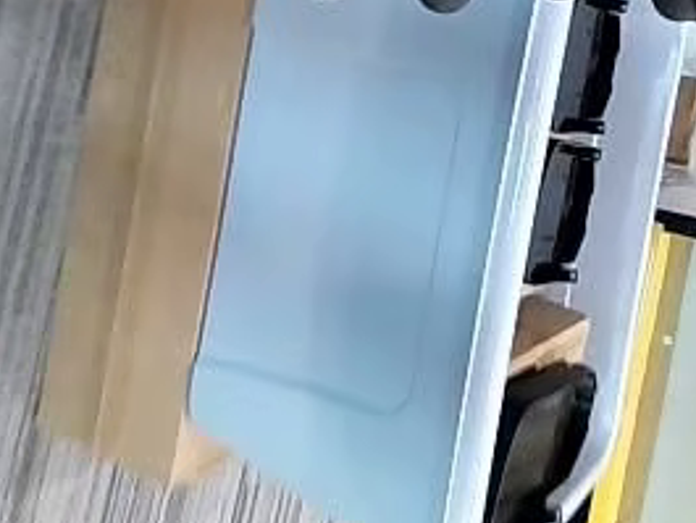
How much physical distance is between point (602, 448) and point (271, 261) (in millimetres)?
372

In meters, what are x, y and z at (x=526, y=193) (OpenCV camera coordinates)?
(0.089, -0.034, 0.403)

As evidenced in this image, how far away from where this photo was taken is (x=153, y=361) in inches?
24.22

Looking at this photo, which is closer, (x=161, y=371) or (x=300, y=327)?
(x=300, y=327)

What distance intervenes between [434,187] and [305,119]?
0.112 metres

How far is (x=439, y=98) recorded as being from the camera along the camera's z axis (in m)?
0.436

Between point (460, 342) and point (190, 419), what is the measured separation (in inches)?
9.51

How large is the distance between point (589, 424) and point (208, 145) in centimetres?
42.6

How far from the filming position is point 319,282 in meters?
0.514

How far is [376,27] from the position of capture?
1.536ft

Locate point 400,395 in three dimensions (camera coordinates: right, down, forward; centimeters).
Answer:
(3.1, 7.5, 47.5)

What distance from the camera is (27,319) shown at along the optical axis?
0.662 m

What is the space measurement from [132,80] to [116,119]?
0.031 metres

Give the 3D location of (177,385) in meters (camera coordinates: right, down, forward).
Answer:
(-0.113, 0.082, 0.604)

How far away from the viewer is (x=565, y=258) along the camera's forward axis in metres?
0.772

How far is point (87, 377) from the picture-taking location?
2.143ft

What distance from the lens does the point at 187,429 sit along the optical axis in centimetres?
61.3

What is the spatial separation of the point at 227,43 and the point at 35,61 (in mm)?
143

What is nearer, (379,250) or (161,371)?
(379,250)

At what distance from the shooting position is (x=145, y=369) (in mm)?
619
